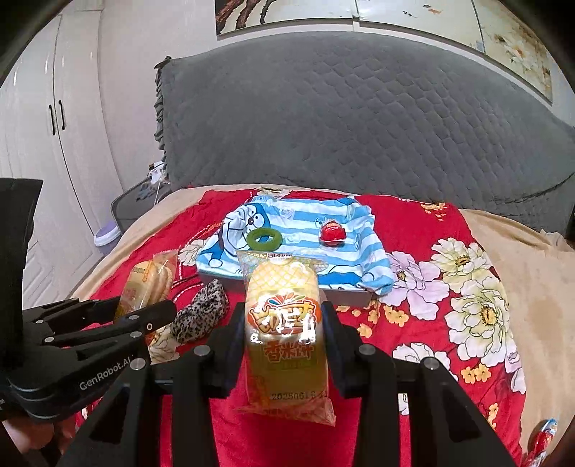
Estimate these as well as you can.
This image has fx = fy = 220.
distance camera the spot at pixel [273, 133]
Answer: roughly 66.2 cm
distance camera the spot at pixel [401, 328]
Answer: roughly 26.9 cm
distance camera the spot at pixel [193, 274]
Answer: roughly 40.4 cm
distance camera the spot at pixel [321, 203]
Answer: roughly 49.3 cm
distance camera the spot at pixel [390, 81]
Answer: roughly 47.3 cm
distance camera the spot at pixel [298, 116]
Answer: roughly 61.6 cm
